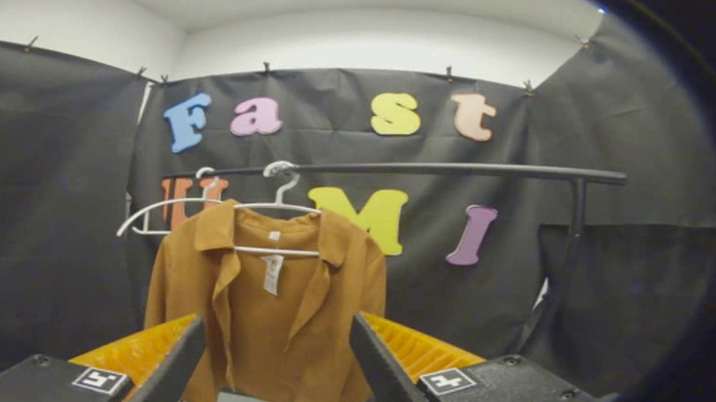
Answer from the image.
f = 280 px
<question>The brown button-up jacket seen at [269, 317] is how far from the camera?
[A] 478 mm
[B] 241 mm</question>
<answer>A</answer>
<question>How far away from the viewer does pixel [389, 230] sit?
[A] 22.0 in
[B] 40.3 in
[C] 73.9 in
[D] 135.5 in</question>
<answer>B</answer>
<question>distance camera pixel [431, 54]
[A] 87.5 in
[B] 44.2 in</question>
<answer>B</answer>
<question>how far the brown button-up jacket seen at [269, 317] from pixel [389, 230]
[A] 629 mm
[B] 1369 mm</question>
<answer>A</answer>
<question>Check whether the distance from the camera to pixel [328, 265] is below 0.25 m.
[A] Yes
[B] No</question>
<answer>B</answer>
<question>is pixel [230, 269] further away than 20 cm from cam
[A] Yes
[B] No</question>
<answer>A</answer>
